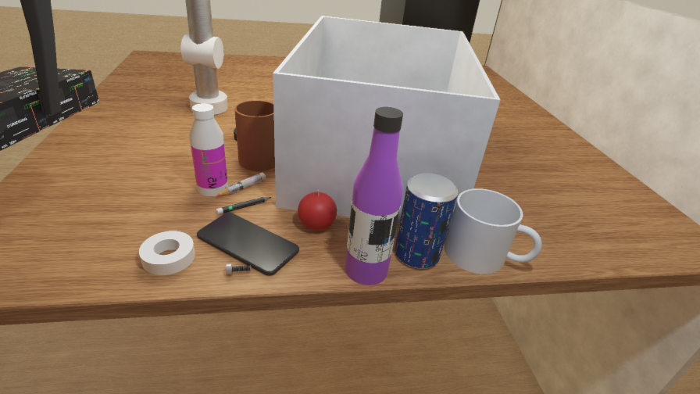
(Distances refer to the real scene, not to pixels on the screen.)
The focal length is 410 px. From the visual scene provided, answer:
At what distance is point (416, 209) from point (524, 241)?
0.766ft

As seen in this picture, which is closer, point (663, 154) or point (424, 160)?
point (424, 160)

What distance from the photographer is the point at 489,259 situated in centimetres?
56.7

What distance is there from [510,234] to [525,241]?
121 mm

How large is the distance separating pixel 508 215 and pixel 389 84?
46.4 cm

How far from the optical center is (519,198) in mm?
754

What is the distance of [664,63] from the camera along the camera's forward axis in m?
0.795

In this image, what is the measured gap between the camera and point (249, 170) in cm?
75.8

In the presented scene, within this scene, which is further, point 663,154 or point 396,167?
point 663,154

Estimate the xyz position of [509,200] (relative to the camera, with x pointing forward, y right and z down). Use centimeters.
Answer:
(59.0, 22.9, 0.5)

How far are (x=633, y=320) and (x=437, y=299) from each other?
57.9 cm

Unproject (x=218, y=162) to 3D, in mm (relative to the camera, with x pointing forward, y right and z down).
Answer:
(654, -209, -55)

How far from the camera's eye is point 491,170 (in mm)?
833

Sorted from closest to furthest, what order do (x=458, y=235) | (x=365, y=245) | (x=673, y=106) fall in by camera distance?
(x=365, y=245) → (x=458, y=235) → (x=673, y=106)

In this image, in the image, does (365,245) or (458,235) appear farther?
(458,235)

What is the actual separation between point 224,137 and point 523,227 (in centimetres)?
60.2

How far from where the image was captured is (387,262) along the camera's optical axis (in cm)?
53.9

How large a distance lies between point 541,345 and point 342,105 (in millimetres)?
1003

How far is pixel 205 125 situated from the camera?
2.034 ft

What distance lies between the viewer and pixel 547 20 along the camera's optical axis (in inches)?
44.89

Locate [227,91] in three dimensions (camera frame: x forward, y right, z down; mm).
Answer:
(1064, -316, -271)

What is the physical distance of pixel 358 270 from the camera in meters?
0.535

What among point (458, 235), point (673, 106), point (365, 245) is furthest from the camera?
point (673, 106)
